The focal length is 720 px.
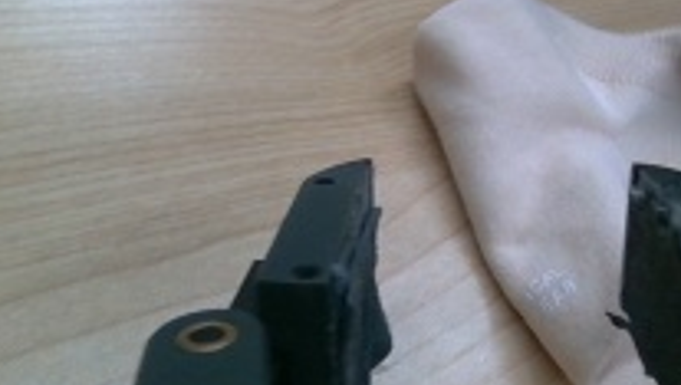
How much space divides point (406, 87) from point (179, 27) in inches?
1.96

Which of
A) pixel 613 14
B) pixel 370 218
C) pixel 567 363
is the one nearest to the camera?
pixel 370 218

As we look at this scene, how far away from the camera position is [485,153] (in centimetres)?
14.3

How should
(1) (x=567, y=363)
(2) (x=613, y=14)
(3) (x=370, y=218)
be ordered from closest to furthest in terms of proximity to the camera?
(3) (x=370, y=218), (1) (x=567, y=363), (2) (x=613, y=14)

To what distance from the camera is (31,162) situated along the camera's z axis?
0.128 m

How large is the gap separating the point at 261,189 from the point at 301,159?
11mm

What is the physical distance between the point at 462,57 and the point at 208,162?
54 millimetres

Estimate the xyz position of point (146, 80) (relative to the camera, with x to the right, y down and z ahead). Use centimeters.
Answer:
(-3.7, -2.2, 14.5)

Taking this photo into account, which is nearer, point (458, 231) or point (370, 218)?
point (370, 218)

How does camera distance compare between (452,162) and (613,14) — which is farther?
(613,14)

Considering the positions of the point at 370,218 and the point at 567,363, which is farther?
the point at 567,363

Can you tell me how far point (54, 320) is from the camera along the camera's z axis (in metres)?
0.113

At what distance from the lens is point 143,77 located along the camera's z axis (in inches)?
5.70

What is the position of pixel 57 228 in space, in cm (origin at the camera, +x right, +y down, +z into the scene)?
(-4.5, 0.6, 12.2)

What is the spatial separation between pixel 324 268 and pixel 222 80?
83 millimetres

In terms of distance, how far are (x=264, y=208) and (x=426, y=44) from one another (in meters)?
0.050

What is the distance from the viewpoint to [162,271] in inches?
4.78

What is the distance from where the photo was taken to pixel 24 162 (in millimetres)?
128

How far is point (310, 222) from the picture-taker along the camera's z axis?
0.085 m

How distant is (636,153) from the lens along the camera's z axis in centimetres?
14.7

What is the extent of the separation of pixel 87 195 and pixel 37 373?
3.2 centimetres

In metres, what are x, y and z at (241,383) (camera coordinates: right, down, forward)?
(-0.009, 0.017, 0.066)

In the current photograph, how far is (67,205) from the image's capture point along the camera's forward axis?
12.5cm
